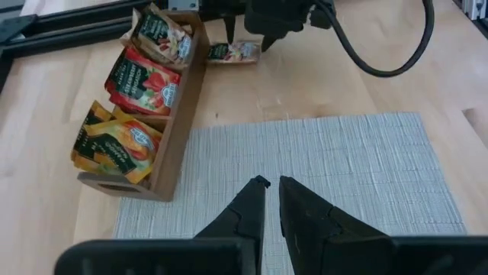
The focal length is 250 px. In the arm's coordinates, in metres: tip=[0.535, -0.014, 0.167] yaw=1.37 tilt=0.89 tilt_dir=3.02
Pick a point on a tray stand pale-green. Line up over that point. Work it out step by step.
Tray stand pale-green: at (335, 164)
Where the gripper would land: (272, 240)
Error right in the picture ≈ 0.076 m
Error up in the picture ≈ 0.078 m
Picture right, in the arm's axes = (cos(yaw), sin(yaw)) = (cos(1.37), sin(1.37)) = (0.199, 0.980)
Picture up, in the arm's axes = (-sin(yaw), cos(yaw)) = (-0.980, 0.199)
Move = error right · picture right + error up · picture up = 0.076 · (0.199, 0.980) + 0.078 · (-0.980, 0.199) = (-0.061, 0.090) m
Target = tip + move = (0.535, -0.014) + (-0.061, 0.090) = (0.474, 0.076) m
Distance to move = √((-0.061)² + 0.090²) = 0.109 m
Lined up already (within 0.02 m)? 0.109 ≥ 0.02, so no
